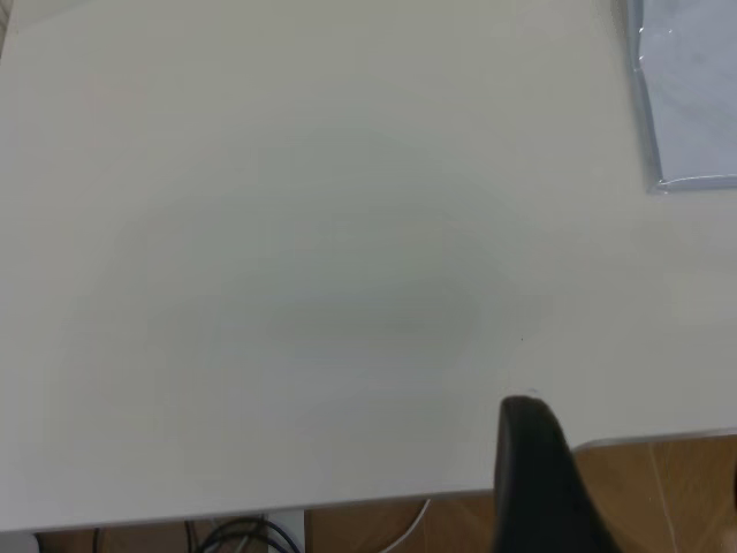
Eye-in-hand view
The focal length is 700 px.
Input: Depth to point x=587, y=38, please.
Output: 60.1 centimeters
Input: How far from the camera would you say point x=310, y=302 is?
Output: 51.4 centimeters
Input: Estimate the camera's range to point x=247, y=467.
Output: 46.7 centimeters
Input: what is distance between point x=587, y=38 and point x=220, y=75
Output: 31.3 centimeters
Input: How far does the camera sit from point x=90, y=224?
Output: 55.0 centimeters
Input: What's the camera's distance to point x=177, y=495?
Output: 46.1 centimeters
